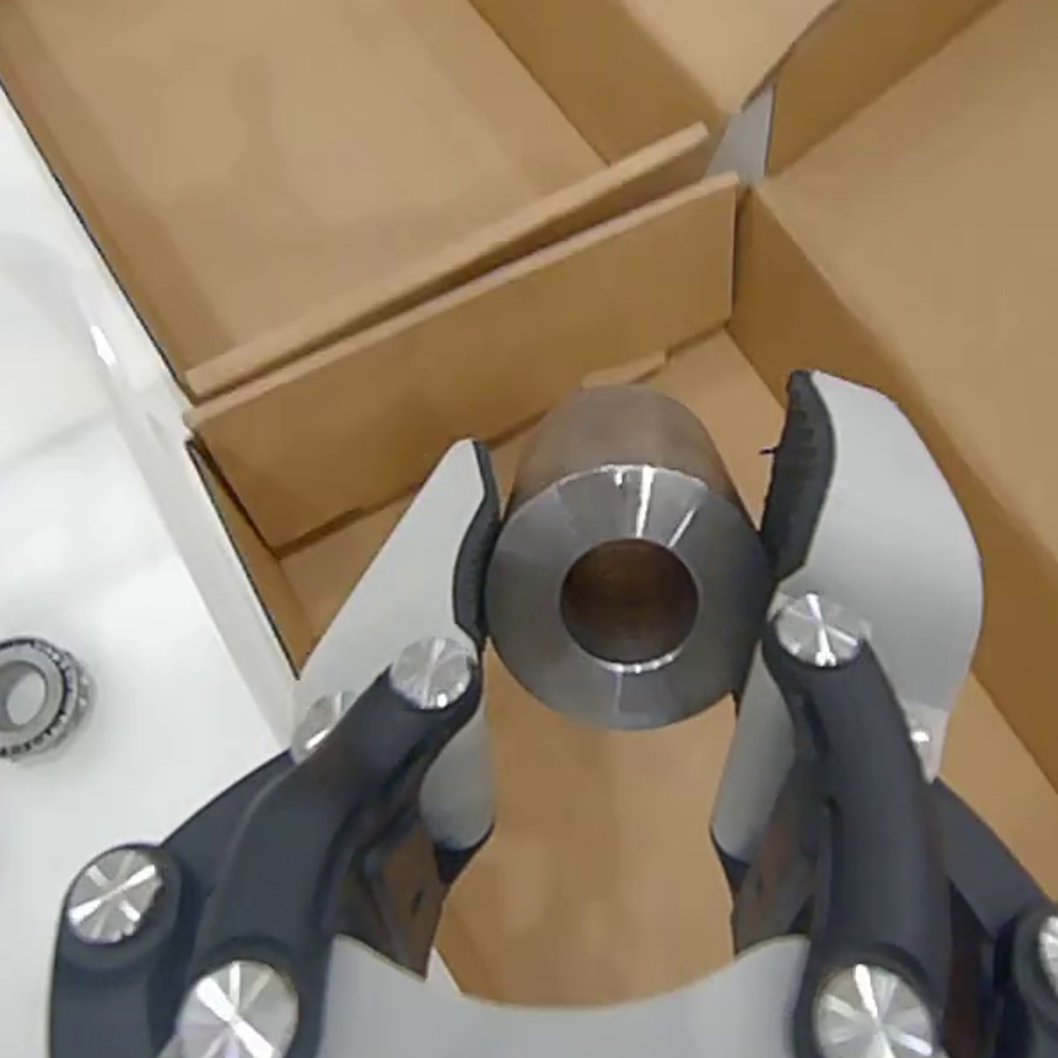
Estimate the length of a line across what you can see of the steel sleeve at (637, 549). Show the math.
True size ~ 4.6 cm
Endpoints: (587, 722), (681, 404)
Size in the image = sqrt((681 - 587)**2 + (722 - 404)**2) = 332 px
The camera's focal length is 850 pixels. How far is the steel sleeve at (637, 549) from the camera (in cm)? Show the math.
Depth = focal length * true size / size in the image = 850 * 4.6 / 332 = 11.8 cm
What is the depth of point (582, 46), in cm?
35.4
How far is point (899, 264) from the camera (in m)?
0.274
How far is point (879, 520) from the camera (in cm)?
9.5
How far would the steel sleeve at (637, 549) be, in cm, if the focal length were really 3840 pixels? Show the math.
Depth = focal length * true size / size in the image = 3840 * 4.6 / 332 = 53.2 cm
